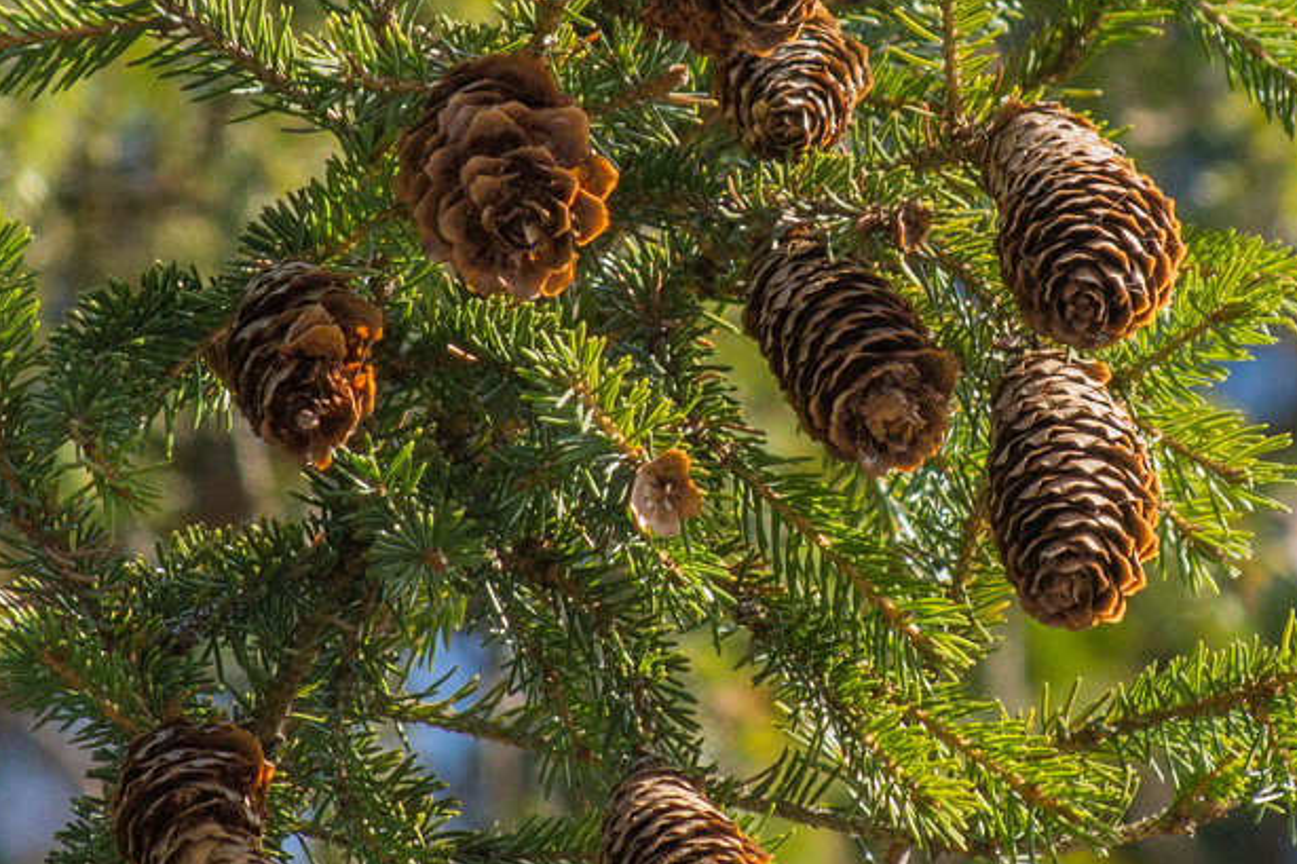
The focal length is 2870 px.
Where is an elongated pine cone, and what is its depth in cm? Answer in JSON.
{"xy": [1067, 493], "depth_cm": 43.8}
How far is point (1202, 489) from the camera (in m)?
0.509
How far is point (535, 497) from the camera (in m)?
0.466
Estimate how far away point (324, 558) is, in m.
0.483
